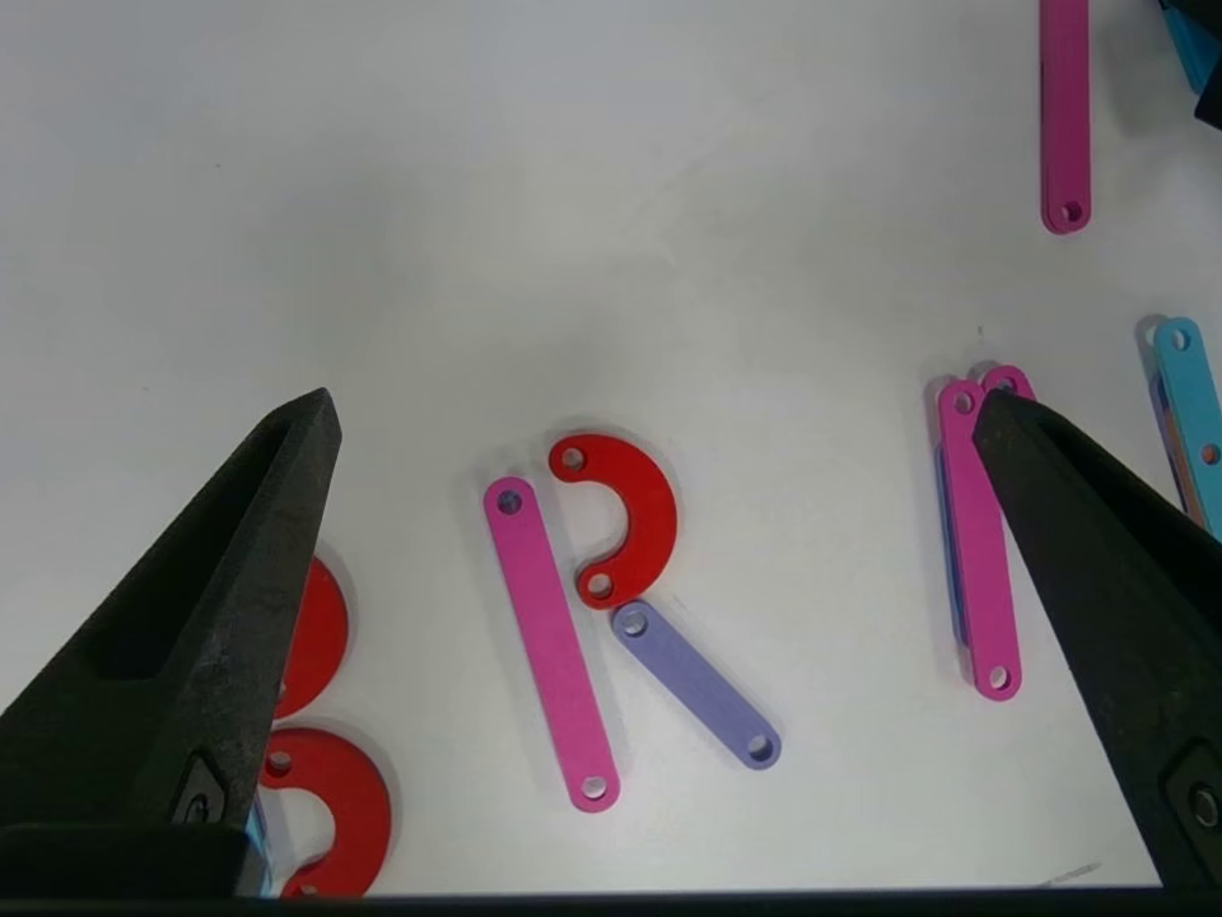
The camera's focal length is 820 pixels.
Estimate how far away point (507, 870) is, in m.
0.318
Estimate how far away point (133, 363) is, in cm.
31.3
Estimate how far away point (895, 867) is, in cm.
33.3
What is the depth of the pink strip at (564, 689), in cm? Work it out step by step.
Actual span ≈ 13.2 cm
Endpoints: (502, 479), (601, 811)
Apparent span = sqrt((601 - 502)^2 + (811 - 479)^2) = 346 px
Depth = focal length * actual span / apparent span = 820 * 13.2 / 346 = 31.3 cm
